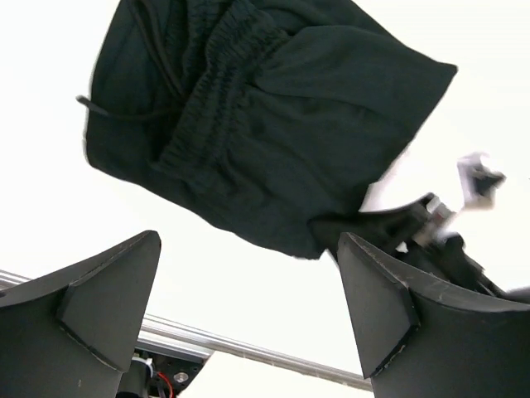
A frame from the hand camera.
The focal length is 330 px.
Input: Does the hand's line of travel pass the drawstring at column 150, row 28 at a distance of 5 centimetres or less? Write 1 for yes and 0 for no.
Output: 0
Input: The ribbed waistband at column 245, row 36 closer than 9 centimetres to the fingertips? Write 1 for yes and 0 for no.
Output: 0
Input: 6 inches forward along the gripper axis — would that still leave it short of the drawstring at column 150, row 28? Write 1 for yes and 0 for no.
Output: 1
